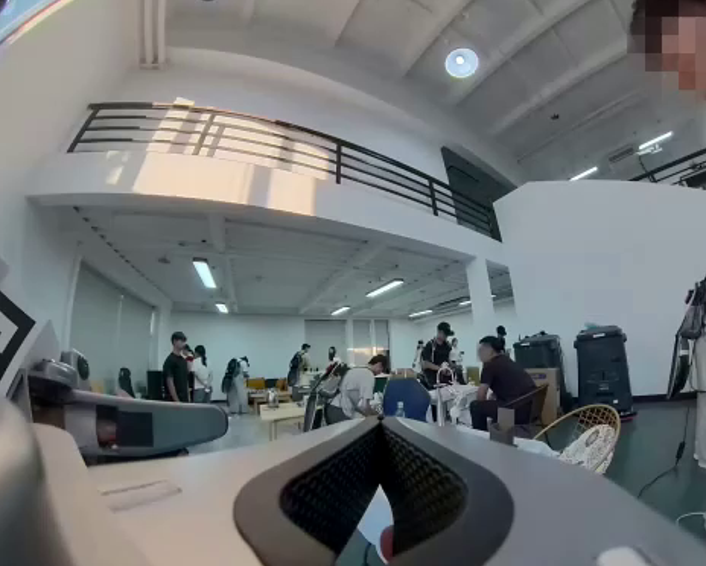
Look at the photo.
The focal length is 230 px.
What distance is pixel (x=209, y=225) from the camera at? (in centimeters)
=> 249.9
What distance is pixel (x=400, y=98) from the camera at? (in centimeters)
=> 339.1
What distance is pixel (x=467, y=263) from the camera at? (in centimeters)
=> 316.7
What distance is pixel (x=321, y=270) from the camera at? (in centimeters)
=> 412.9
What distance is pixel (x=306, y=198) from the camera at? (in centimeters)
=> 215.2
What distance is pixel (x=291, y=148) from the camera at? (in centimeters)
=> 249.0
